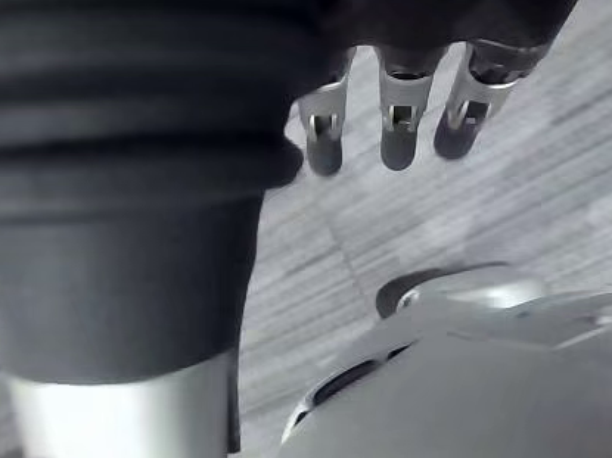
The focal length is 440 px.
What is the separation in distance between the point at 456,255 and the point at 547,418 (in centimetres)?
54.5

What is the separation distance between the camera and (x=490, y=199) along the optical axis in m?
0.572

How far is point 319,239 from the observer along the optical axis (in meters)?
0.671

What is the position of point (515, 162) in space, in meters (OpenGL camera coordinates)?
(0.269, 0.085, -0.562)

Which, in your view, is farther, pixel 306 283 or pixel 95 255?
pixel 306 283

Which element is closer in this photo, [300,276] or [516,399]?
[516,399]

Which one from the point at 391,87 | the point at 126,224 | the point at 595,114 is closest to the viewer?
the point at 126,224

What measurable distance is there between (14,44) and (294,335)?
662 mm

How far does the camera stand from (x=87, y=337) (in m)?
0.053

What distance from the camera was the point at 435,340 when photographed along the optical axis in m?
0.113

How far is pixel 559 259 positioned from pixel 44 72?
597 millimetres

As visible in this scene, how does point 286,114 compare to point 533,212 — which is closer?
point 286,114

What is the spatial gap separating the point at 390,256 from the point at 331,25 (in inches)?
22.73

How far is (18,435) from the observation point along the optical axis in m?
0.876

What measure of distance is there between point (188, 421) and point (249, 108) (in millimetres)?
39

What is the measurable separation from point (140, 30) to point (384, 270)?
601 millimetres

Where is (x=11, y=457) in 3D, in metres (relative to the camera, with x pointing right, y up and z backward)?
(-0.572, -0.446, -0.883)

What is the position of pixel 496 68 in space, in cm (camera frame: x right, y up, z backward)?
(5.0, 4.2, -11.6)

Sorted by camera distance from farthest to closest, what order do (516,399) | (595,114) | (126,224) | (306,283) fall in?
(306,283) > (595,114) > (516,399) > (126,224)

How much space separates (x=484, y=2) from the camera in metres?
0.074

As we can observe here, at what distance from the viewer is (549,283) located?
1.758 ft

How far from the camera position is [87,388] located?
54 millimetres

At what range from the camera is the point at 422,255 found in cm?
60.5
